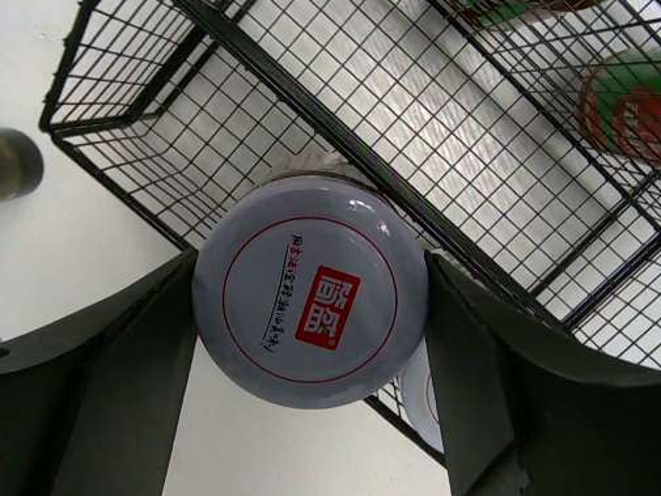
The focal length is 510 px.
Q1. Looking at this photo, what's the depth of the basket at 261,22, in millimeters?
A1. 287

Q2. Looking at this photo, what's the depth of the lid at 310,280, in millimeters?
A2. 127

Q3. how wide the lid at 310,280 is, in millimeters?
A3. 60

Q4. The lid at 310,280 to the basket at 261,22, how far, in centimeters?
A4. 20.4

